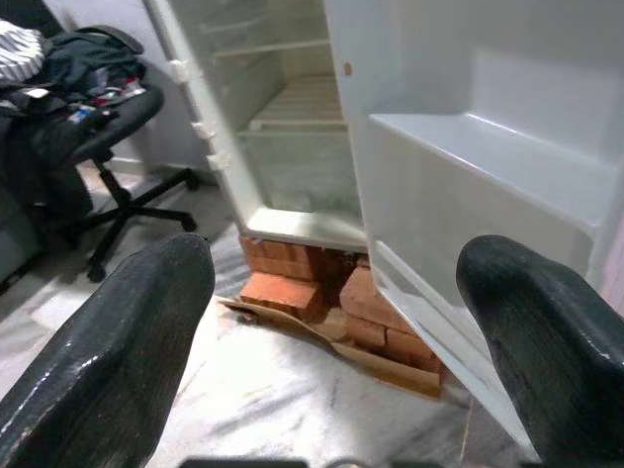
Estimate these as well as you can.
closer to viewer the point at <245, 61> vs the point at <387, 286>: The point at <387, 286>.
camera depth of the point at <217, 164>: 88.8 centimeters.
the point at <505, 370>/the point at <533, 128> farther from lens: The point at <533, 128>.
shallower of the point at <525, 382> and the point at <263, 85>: The point at <525, 382>.
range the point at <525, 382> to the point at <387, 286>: 63.0 centimeters.
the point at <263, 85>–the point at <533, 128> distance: 72.6 centimeters.
